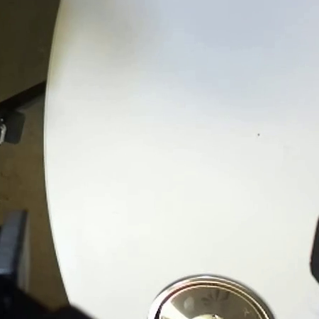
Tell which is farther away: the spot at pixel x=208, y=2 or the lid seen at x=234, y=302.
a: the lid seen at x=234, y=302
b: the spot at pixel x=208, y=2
a: the lid seen at x=234, y=302
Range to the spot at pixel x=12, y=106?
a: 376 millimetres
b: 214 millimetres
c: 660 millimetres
a: 376 millimetres
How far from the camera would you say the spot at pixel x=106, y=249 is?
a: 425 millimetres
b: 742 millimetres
a: 425 millimetres
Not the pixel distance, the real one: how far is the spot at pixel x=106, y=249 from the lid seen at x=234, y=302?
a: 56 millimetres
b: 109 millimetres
b: 109 millimetres
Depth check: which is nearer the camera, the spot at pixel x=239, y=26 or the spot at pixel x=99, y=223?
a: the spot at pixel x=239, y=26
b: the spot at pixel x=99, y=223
a: the spot at pixel x=239, y=26
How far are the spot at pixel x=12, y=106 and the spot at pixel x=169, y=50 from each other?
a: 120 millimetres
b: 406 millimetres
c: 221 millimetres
a: 120 millimetres
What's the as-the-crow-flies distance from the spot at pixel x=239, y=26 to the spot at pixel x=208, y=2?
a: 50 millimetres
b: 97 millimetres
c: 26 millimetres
c: 26 millimetres
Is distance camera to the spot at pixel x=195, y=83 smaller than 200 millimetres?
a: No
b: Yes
a: No
